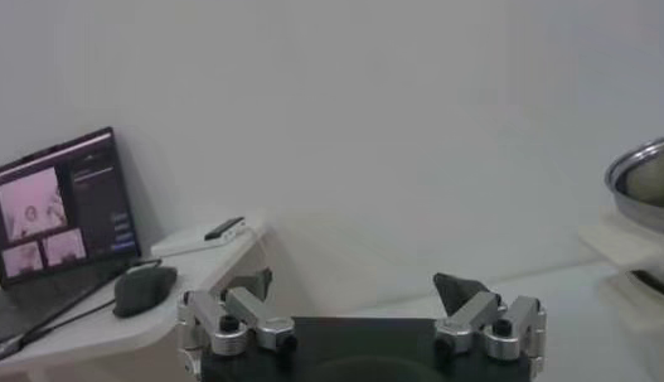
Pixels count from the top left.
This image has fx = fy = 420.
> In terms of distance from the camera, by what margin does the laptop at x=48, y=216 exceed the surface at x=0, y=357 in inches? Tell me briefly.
Around 12.8 inches deeper.
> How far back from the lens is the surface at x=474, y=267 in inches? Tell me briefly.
It's about 27.8 inches away.
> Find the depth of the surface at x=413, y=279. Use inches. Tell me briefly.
Close to 28.8 inches.
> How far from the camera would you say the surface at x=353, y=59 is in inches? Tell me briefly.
It's 26.2 inches away.
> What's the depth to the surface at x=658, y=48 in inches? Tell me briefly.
Roughly 22.5 inches from the viewpoint.
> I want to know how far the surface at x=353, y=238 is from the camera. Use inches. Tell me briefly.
29.0 inches.
